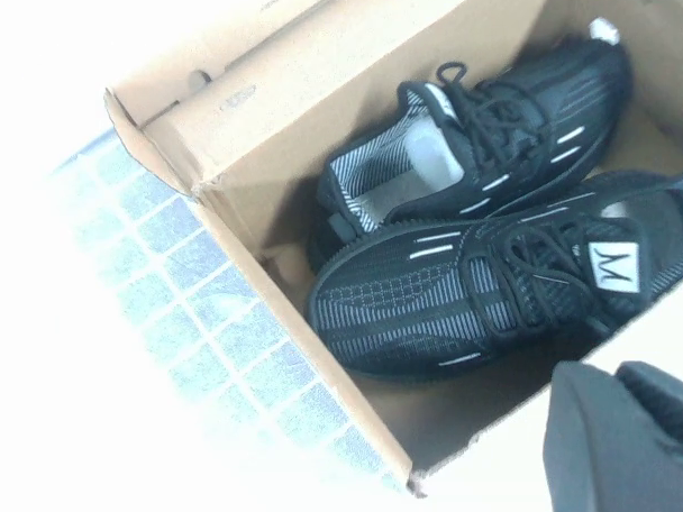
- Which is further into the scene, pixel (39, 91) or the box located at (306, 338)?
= pixel (39, 91)
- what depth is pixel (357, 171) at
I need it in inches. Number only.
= 18.5
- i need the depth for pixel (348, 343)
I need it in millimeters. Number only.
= 399
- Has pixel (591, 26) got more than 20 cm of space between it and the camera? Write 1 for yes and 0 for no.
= 1
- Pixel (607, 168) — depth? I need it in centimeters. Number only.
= 51.3
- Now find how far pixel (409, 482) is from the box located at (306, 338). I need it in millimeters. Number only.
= 94
